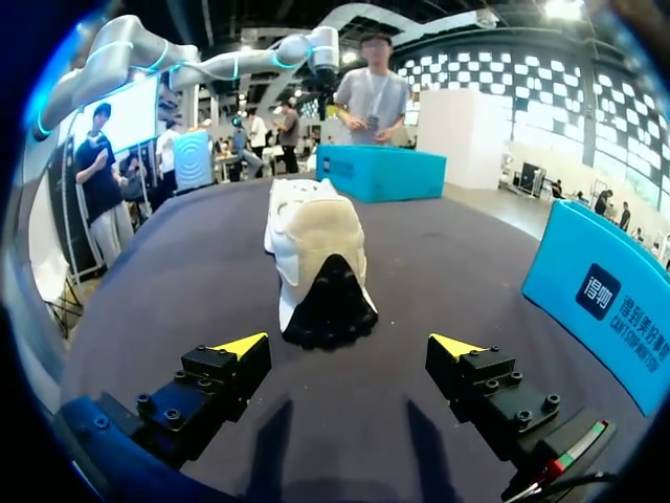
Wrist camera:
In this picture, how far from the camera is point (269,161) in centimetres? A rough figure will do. 449 cm
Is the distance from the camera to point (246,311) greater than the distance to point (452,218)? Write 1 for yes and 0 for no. 0
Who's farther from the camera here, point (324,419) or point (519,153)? point (519,153)
